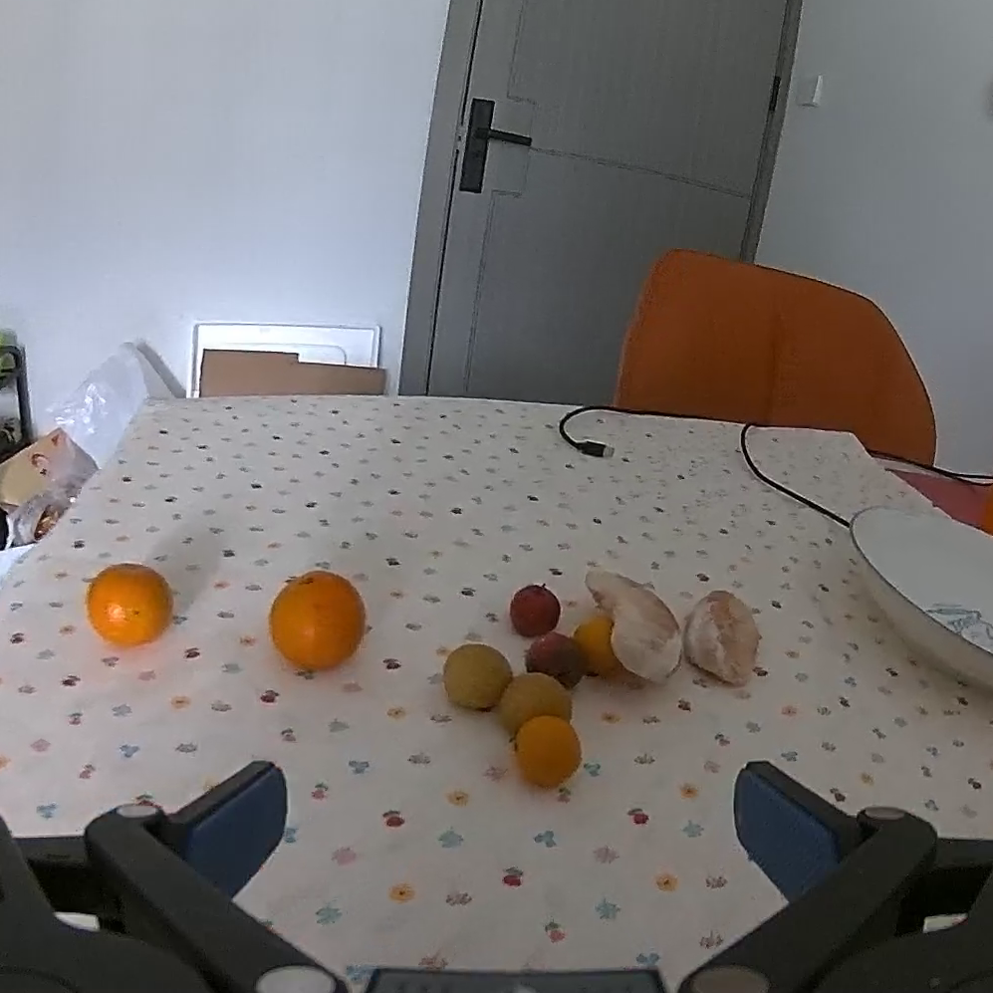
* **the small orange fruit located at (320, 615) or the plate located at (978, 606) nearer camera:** small orange fruit
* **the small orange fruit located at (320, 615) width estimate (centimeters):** 4
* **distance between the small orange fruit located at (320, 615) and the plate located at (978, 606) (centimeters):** 43
